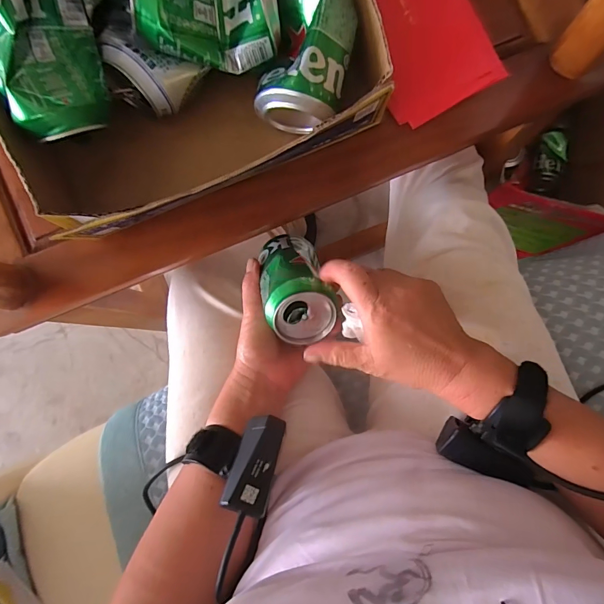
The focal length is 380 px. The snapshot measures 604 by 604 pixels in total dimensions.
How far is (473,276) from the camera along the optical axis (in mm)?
345

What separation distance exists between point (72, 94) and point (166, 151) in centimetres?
7.9

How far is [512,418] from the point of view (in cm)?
25.0

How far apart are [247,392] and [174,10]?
0.941ft

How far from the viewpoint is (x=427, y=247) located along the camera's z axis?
0.364 m

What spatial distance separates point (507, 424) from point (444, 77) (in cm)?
29.9

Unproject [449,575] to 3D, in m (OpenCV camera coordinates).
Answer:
(0.075, 0.138, 0.177)

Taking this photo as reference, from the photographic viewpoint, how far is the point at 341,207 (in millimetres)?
817

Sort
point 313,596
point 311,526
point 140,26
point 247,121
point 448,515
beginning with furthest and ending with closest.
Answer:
point 247,121, point 140,26, point 311,526, point 448,515, point 313,596

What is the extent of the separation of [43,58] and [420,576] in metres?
0.394

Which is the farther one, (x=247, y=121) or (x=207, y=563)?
(x=247, y=121)

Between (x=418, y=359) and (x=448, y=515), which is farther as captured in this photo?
(x=418, y=359)

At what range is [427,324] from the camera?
0.905 ft

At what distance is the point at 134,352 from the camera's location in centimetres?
83.0

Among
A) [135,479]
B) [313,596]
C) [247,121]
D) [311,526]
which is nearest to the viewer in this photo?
[313,596]

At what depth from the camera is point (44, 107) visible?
0.932 ft

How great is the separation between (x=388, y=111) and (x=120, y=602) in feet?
1.413

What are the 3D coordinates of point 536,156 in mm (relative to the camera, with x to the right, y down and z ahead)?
(468, -284, 750)

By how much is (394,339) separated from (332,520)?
0.135 metres

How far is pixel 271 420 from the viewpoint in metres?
0.294

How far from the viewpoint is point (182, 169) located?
360 millimetres

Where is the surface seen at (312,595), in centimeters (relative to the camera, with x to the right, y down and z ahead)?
(0.6, 15.1, 18.5)

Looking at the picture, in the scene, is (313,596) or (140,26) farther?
(140,26)
